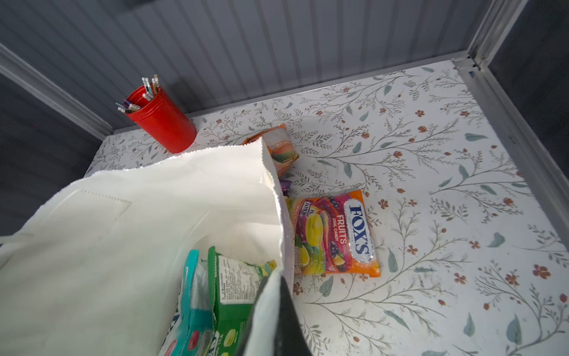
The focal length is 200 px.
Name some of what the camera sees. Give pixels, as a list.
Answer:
- purple scrap (284,184)

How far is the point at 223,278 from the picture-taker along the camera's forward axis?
25.0 centimetres

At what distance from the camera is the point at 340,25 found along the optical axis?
0.46 metres

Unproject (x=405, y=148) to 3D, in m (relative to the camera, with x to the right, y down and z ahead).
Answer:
(0.264, -0.048, 0.398)

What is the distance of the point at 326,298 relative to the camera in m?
0.32

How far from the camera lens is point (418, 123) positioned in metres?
0.41

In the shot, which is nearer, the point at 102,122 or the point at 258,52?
the point at 258,52

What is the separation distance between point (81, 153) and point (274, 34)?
2.530ft

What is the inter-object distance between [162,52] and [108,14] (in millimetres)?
119

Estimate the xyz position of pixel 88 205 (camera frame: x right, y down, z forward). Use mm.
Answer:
(-140, 22, 151)

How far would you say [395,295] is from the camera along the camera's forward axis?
298 millimetres

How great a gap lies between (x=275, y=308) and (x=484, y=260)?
0.38m

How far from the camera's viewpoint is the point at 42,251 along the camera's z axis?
14.3cm

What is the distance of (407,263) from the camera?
0.31 metres

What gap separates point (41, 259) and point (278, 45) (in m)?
0.54

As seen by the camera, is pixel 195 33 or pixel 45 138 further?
pixel 45 138

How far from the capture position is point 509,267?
0.28 m

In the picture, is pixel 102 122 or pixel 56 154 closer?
pixel 56 154
